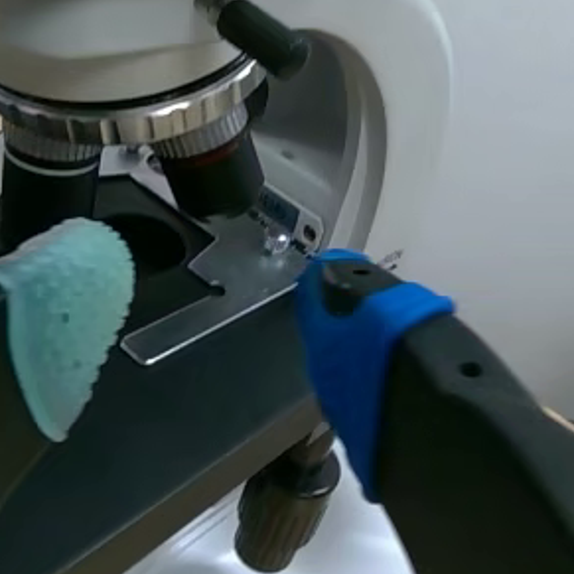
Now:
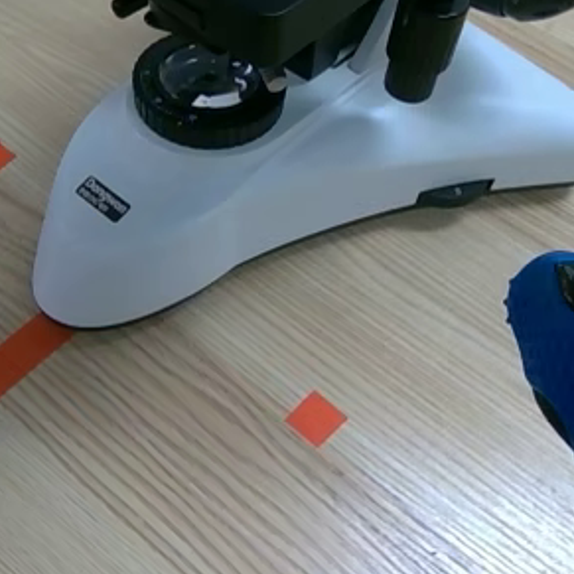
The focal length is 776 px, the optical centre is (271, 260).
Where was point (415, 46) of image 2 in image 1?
[269, 522]
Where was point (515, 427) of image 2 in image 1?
out of view
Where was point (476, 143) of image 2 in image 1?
out of view
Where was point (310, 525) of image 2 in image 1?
out of view
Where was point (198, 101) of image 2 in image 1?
out of view
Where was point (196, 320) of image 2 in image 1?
out of view
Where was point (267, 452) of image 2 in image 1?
out of view
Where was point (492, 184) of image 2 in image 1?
out of view
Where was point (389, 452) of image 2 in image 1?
out of view
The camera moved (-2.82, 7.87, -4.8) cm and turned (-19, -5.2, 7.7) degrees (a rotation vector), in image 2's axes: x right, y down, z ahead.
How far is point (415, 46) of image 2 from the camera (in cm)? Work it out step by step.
Same point in image 1: (269, 522)
Lens distortion: small
With the camera's turn undone = (269, 522) rotated by (19, 5.2, -7.7) degrees = (355, 250)
Parallax in y = 250 - 46 = 204 px
Pixels from centre = 250 - 260 = -10 px
Depth = (focal length * move down - pixels from centre * move ahead) / parallax = (776 * 7.87 - (-10) * (-4.8)) / 204 = (6107.12 - 48) / 204 = 6059.12 / 204 = 29.7 cm
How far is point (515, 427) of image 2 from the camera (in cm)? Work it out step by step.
Same point in image 1: out of view, so can't triangulate
Depth ≈ 33.7 cm
